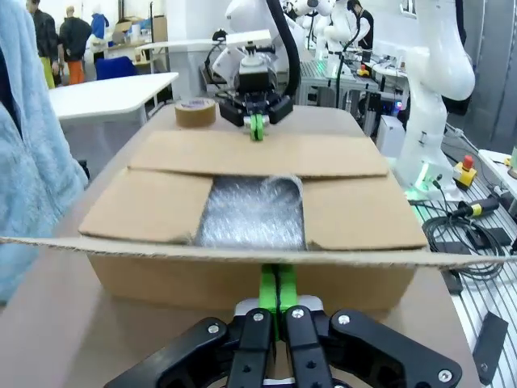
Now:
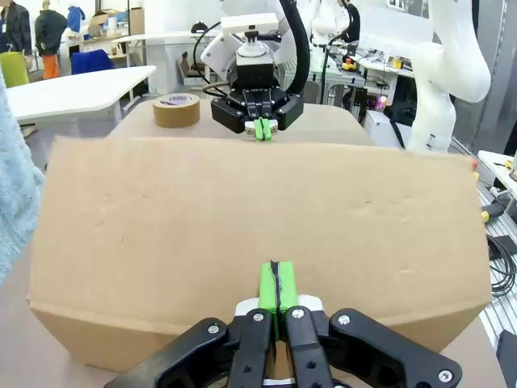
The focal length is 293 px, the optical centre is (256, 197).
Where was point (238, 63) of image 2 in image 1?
[241, 72]
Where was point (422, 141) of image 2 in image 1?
[415, 138]
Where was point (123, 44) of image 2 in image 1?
[146, 50]
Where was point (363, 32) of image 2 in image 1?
[377, 39]
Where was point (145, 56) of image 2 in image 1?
[168, 63]
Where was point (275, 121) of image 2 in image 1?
[267, 117]
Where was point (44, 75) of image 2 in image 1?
[69, 80]
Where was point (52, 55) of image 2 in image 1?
[77, 61]
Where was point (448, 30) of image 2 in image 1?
[434, 32]
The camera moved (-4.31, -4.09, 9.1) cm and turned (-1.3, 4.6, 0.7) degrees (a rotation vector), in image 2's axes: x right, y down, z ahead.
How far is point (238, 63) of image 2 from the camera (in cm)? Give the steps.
Match in image 1: (241, 72)
Lens distortion: too large to triangulate
Depth by eye ≈ 35.6 cm
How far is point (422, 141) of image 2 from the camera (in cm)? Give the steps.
Match in image 1: (415, 138)
Lens distortion: too large to triangulate
Depth by eye ≈ 63.8 cm
